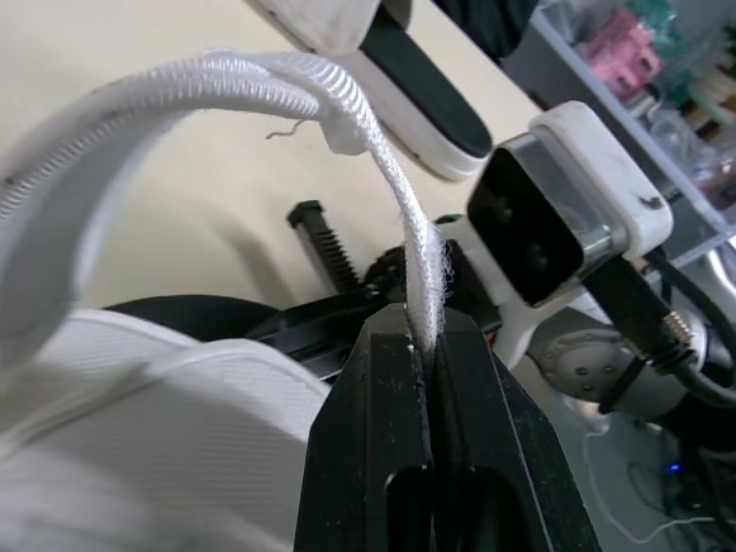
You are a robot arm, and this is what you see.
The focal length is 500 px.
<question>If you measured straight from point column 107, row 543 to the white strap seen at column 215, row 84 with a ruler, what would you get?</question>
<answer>3.8 inches</answer>
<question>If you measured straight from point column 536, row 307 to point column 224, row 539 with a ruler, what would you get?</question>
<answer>4.0 inches</answer>
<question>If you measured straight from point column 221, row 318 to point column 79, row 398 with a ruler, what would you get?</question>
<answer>2.0 inches</answer>
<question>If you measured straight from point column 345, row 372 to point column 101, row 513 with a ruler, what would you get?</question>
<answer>2.9 inches</answer>
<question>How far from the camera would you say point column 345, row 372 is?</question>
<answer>2.8 inches</answer>
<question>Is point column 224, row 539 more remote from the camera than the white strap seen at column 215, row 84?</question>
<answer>yes</answer>
